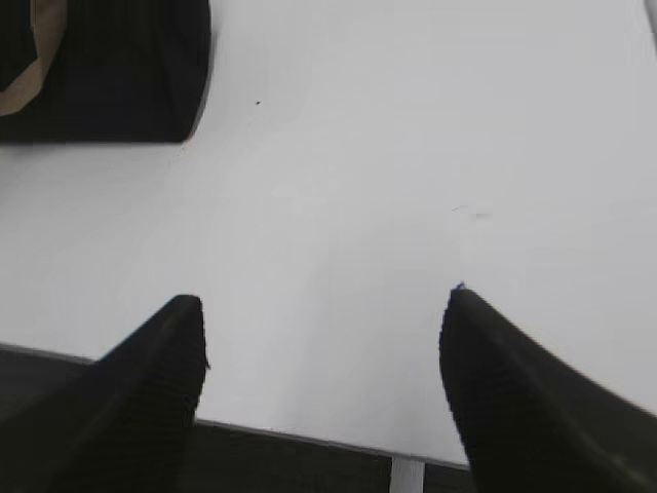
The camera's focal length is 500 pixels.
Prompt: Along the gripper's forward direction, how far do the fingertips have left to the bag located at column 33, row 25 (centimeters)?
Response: 25.8

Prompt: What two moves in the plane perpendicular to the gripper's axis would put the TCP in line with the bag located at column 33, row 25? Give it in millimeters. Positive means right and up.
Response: (-184, 57)

